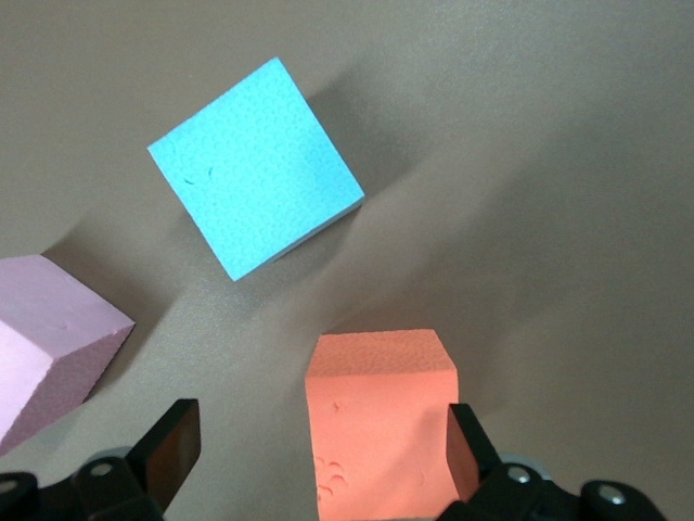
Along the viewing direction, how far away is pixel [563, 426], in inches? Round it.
9
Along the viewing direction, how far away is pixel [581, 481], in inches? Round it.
9
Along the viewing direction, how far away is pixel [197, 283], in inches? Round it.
9
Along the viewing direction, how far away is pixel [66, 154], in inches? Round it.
9
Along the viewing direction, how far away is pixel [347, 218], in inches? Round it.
8
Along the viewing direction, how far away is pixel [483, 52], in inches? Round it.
8
